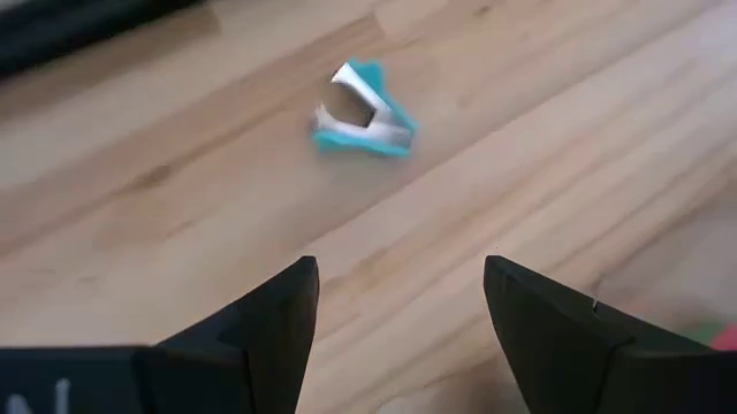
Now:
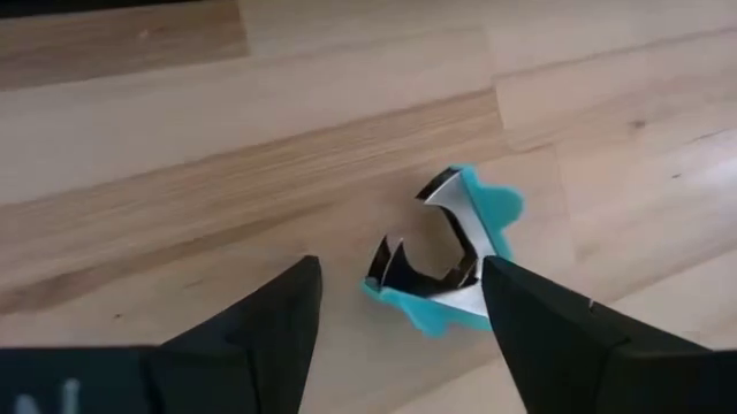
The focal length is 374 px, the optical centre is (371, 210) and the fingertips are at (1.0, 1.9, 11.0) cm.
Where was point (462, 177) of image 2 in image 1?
[349, 64]
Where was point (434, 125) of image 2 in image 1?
[340, 45]
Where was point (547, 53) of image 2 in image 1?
out of view
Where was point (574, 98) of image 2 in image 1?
[430, 5]
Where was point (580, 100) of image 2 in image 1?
[435, 5]
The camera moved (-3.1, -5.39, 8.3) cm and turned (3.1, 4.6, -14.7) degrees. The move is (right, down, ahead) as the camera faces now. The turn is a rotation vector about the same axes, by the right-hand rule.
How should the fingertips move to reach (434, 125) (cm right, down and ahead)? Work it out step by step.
In image 1: (340, 45)
Lens distortion: small
Without the rotation = (340, 45) rotated by (-3.1, -4.6, 14.7) degrees = (351, 61)
Parallax in x = 351 − 434 = -83 px
Pixels from centre = 351 − 371 = -20 px
Depth = (focal length × move right − pixels from centre × move ahead) / parallax = (374 × (-3.1) − (-20) × 8.3) / (-83) = (-1159.4 − (-166)) / (-83) = -993.4 / (-83) = 12.0 cm
Right of the camera = (x − centre x) × depth / focal length = (434 − 371) × 12.0 / 374 = 2.0 cm
Down from the camera = (y − centre y) × depth / focal length = (125 − 210) × 12.0 / 374 = -2.7 cm
Offset = (right, down, depth) − fingertips = (2.0, -2.7, 12.0) − (1.0, 1.9, 11.0) = (1.0, -4.6, 1.0) cm
Between the fingers? no
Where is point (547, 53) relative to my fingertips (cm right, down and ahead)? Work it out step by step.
In image 1: out of view, so can't triangulate
Estimated depth ≈ 13.1 cm
Right of the camera = (x − centre x) × depth / focal length = (547 − 371) × 13.1 / 374 = 6.2 cm
Down from the camera = (y − centre y) × depth / focal length = (53 − 210) × 13.1 / 374 = -5.5 cm
Offset = (right, down, depth) − fingertips = (6.2, -5.5, 13.1) − (1.0, 1.9, 11.0) = (5.2, -7.4, 2.1) cm
Between the fingers? no
